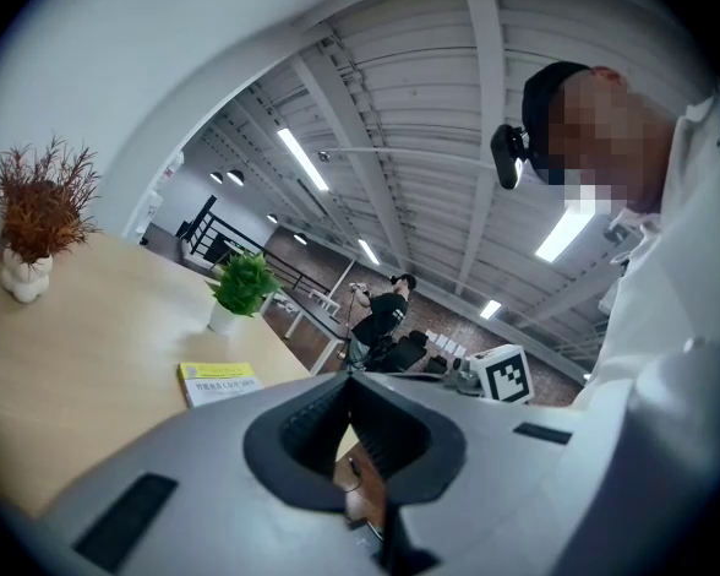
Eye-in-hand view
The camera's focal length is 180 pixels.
> Relative to the camera, is the surface at [506, 226] farther off than the surface at [490, 137]?
Yes
> What's the 3D distance the surface at [181, 227] to the surface at [408, 362] in m? No need to be exact. Number only.
6.0
> For this image, determine the depth of the surface at [332, 318]. [m] No need to be exact. Number only.
2.3
> The surface at [320, 261] nearer to the lens than the surface at [408, 362]?
No
> distance from camera to the surface at [181, 227] in m? No need to be exact. Number only.
3.5
> How far off is the surface at [320, 261] from the surface at [332, 318] in m? No need to be exact. Number only.
3.0
> Range to the surface at [196, 224] in m? No need to be exact. Number only.
3.0
